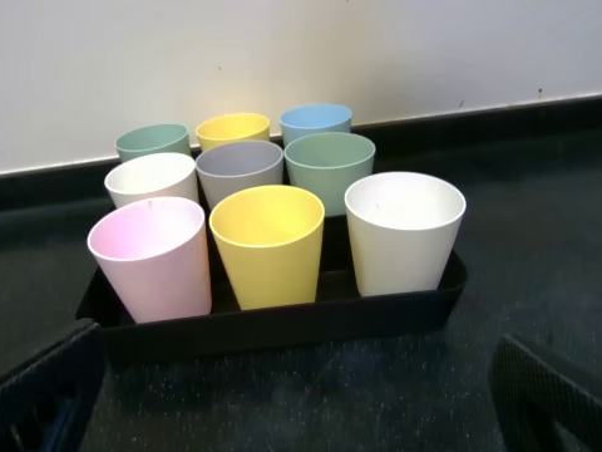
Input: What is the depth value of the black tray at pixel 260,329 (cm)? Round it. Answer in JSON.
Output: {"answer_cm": 27}
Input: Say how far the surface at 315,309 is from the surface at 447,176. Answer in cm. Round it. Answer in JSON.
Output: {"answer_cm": 29}
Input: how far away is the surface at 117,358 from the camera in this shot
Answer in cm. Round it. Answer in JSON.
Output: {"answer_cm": 26}
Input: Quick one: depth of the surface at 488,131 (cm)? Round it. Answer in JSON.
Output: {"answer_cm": 51}
